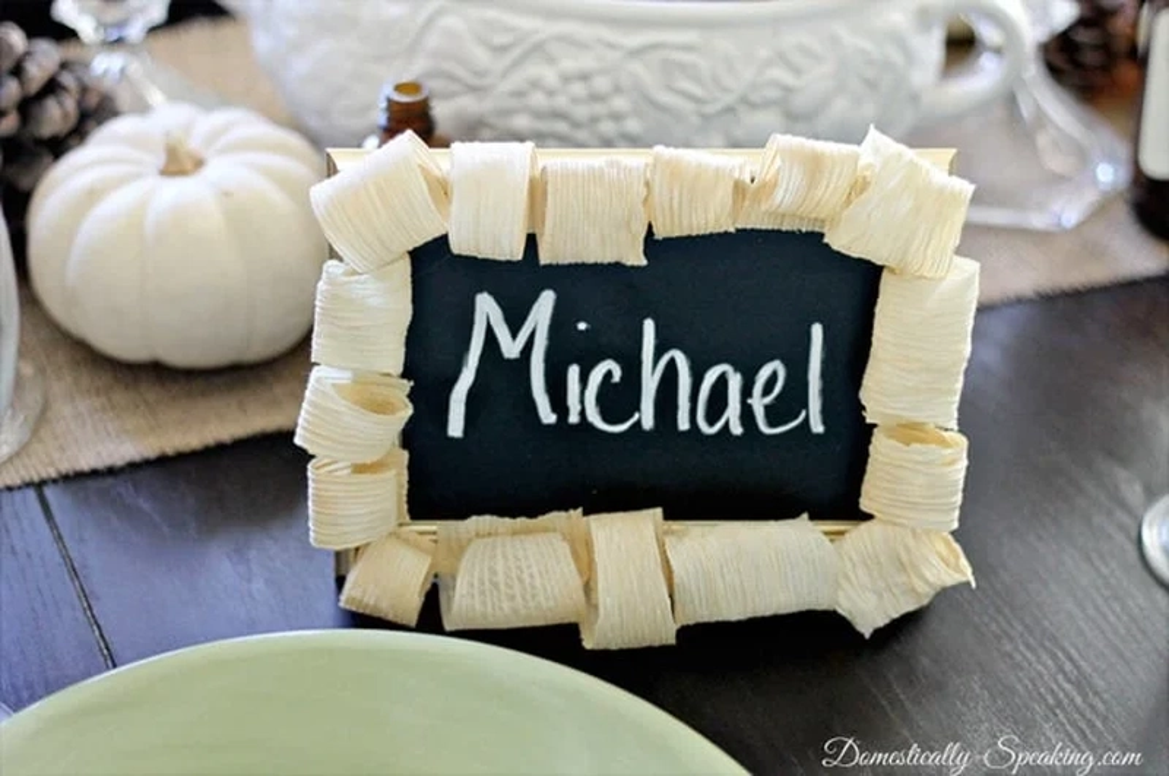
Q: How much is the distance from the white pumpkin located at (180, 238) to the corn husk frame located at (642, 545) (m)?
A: About 0.191 metres apart.
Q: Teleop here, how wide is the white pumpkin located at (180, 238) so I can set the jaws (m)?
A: Somewhere near 0.092 metres.
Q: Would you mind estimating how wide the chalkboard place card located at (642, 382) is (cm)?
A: The chalkboard place card located at (642, 382): about 17.7 centimetres.
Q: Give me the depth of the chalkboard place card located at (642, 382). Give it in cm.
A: Depth: 62.3 centimetres.
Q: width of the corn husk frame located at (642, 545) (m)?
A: Roughly 0.173 metres.
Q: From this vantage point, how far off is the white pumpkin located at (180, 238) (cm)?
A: Approximately 71.7 centimetres.
